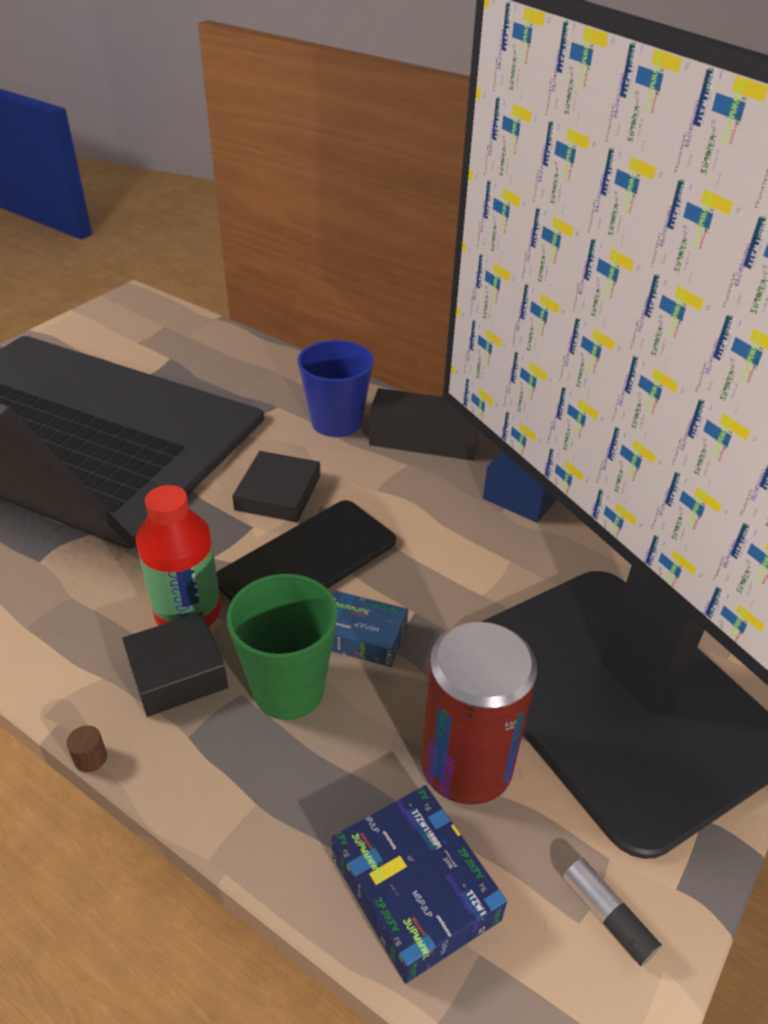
distance camera to the phone at <314, 549> (centimeters): 74.9
the can at <476, 711> range from camera (centimeters): 50.2
the box at <277, 486> range from camera (centimeters): 79.4
depth difference (the laptop at <104, 437> farther than point <764, 747>) (centimeters): 24.9
nearest to cam (point <418, 347>|point <421, 738>): point <421, 738>
